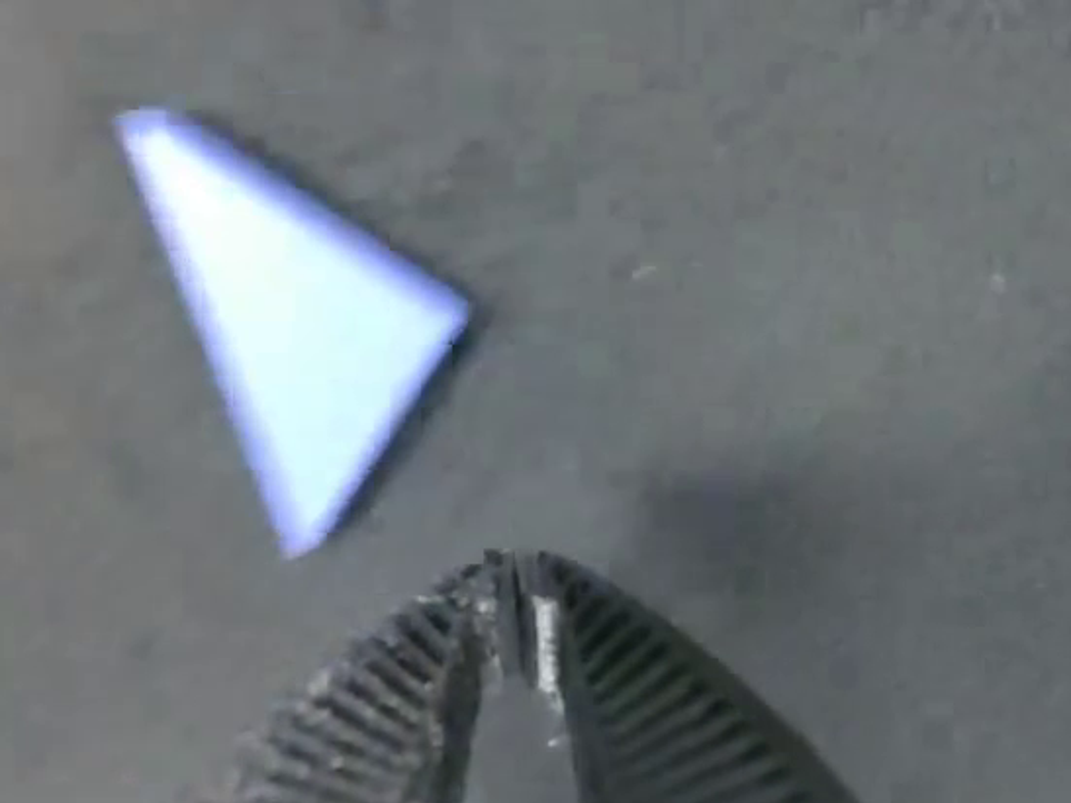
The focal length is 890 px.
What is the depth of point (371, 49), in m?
0.12
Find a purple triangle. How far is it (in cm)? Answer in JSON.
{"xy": [296, 324], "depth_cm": 12.5}
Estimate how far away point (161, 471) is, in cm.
14.4
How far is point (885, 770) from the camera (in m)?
0.17
